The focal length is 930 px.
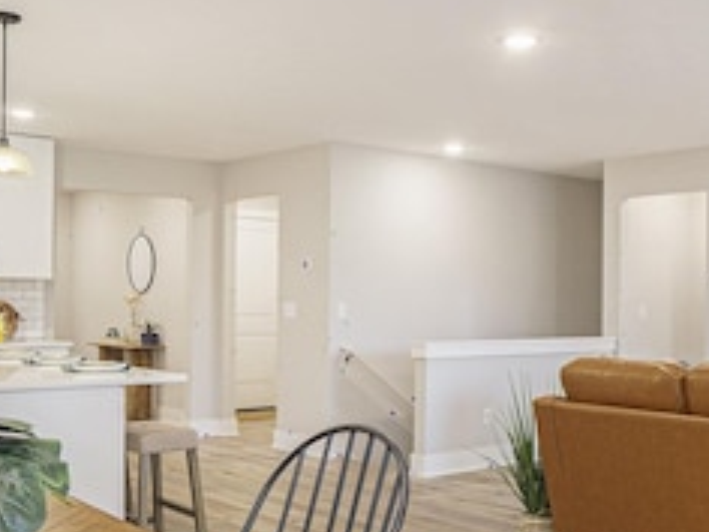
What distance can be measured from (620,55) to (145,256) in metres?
6.45

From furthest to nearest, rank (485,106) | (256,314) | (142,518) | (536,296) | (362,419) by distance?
(256,314)
(536,296)
(362,419)
(485,106)
(142,518)

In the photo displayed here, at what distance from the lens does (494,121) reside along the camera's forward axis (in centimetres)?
641

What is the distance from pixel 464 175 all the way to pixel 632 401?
4760mm

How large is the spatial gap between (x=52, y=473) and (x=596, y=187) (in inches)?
342

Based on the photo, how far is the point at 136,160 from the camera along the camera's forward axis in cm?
831

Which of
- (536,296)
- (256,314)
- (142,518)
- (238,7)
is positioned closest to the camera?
(238,7)

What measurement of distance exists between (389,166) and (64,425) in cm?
418

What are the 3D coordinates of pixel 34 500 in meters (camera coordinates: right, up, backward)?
(-0.43, -0.33, -1.34)

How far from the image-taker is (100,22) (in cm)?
442

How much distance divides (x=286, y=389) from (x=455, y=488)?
2109 millimetres

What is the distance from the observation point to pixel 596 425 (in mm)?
3813

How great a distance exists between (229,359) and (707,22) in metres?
5.70

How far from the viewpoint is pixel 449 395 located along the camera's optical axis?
22.2 feet

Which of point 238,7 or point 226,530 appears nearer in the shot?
point 238,7

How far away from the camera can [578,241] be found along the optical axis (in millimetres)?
9289

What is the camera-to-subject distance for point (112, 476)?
4.26m

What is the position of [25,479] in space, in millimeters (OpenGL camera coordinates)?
(-449, -300, -1357)

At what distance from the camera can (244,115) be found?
647cm

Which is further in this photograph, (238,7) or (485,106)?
(485,106)

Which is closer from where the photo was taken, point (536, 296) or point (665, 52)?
point (665, 52)

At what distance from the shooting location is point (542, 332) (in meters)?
8.98

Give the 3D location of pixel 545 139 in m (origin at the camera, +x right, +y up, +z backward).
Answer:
(1.49, 0.97, -7.05)
